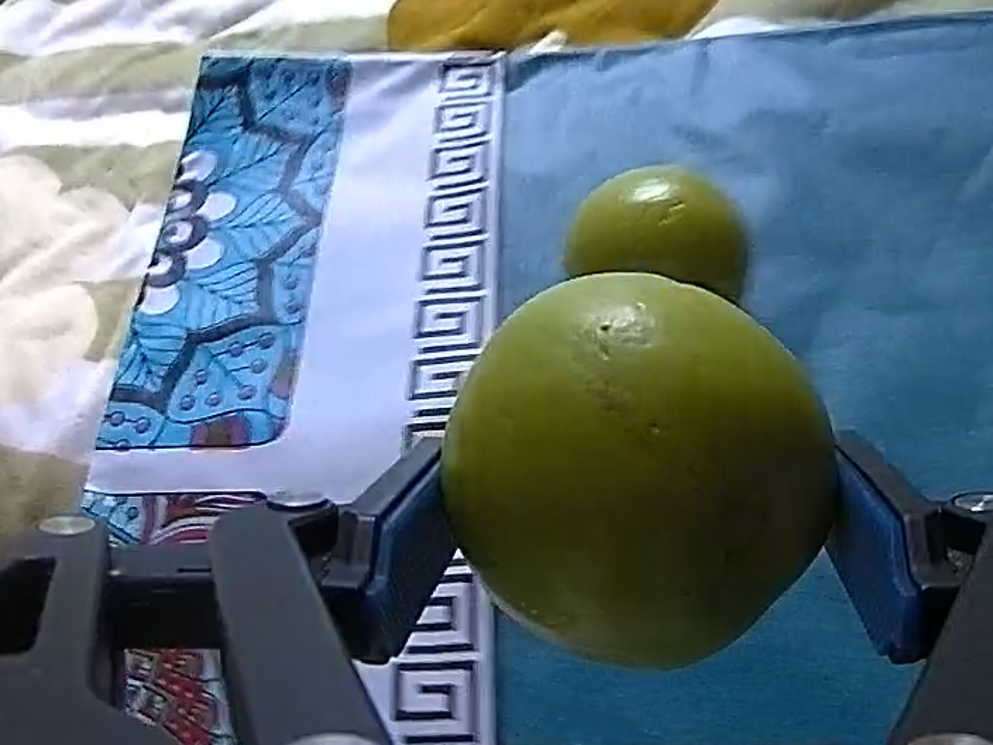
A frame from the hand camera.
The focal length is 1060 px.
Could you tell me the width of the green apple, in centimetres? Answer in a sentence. It's about 4.8 cm across.
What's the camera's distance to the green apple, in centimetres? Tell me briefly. Depth: 11.6 cm.
